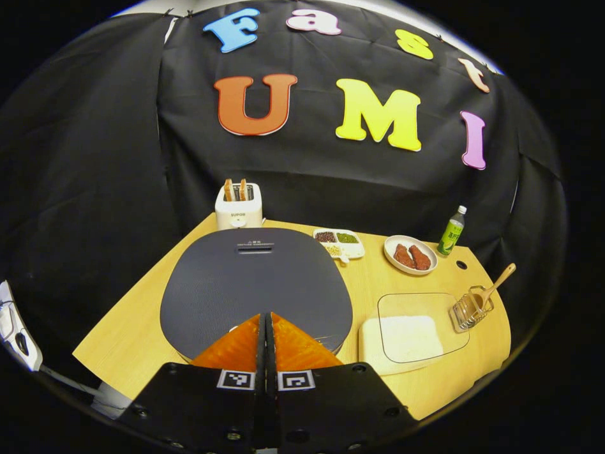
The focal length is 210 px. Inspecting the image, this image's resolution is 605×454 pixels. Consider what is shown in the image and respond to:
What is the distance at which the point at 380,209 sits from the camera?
29.95 inches

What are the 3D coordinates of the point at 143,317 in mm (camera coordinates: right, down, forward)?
(-321, 217, 285)

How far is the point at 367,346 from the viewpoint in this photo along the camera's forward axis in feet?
0.927

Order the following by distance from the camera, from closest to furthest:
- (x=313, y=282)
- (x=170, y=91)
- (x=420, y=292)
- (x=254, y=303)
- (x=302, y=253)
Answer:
(x=254, y=303), (x=313, y=282), (x=302, y=253), (x=420, y=292), (x=170, y=91)

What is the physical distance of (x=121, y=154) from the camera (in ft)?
1.524

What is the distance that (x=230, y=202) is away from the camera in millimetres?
459

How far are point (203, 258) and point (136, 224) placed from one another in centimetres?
68.4

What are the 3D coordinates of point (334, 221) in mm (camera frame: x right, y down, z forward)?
(129, -23, 800)

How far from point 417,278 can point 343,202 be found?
0.413 metres

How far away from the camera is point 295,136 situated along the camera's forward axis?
656mm

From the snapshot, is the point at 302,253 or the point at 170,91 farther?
the point at 170,91

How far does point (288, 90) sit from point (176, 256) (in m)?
0.734

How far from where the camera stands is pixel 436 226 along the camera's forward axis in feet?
2.561

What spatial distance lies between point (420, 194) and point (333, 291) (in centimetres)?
72.6

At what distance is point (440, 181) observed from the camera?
2.226 ft

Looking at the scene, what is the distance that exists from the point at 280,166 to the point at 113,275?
86.4cm

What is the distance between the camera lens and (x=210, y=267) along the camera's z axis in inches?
7.82

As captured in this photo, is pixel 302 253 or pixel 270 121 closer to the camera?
pixel 302 253

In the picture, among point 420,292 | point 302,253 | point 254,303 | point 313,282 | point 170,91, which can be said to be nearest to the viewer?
point 254,303

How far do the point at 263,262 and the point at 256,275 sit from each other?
2.1 centimetres

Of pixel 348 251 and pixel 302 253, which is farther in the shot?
pixel 348 251

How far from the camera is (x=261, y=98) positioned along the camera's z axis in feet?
1.916

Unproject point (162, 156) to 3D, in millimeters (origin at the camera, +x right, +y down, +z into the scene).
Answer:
(-556, -333, 633)
